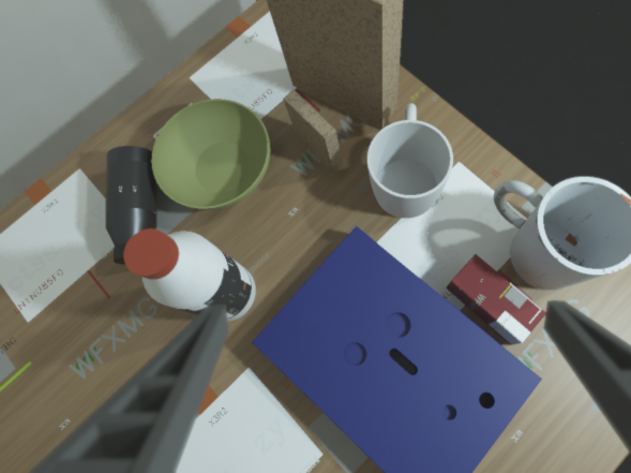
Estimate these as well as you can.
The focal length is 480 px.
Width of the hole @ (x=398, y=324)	21 mm
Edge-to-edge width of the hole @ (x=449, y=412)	11 mm
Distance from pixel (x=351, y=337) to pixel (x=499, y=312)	122 mm
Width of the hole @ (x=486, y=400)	12 mm
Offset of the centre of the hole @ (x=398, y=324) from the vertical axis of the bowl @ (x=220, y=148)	236 mm
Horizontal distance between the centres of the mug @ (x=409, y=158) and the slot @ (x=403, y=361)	163 mm
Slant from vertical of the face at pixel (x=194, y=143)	53°
